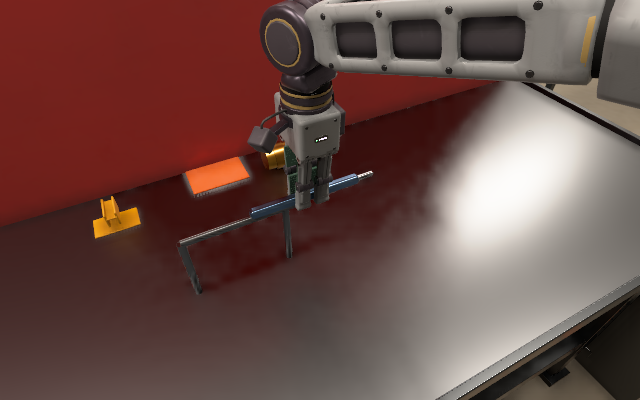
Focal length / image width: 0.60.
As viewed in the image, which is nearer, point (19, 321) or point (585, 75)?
point (585, 75)

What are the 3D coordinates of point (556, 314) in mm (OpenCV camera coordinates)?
(365, 177, 600)

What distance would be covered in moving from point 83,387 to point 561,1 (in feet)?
2.178

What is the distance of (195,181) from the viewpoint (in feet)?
2.690

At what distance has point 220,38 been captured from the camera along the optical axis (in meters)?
0.704

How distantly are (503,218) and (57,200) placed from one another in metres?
0.861

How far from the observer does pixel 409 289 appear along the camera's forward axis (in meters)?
0.633

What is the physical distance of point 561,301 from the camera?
2.024ft

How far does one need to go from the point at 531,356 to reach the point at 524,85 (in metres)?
0.841

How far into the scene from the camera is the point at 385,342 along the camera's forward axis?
56.8 cm

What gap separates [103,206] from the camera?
707mm

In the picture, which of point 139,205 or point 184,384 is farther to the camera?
point 139,205

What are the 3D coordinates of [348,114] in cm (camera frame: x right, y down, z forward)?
(7.0, -21.1, 96.0)

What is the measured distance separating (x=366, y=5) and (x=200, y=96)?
1.666 ft

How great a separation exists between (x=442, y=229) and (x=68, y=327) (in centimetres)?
63.9

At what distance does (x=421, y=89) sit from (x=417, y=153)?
0.227 m

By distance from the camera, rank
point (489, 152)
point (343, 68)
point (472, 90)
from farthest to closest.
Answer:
1. point (472, 90)
2. point (489, 152)
3. point (343, 68)

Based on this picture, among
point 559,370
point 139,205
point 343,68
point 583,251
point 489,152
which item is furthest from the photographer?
point 559,370

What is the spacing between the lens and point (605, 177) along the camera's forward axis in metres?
0.834

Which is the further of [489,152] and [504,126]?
[504,126]

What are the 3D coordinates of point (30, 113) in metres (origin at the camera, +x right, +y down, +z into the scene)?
(-0.475, -0.142, 0.638)

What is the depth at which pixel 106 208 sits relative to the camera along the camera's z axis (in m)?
0.714

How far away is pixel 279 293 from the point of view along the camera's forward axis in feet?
2.061
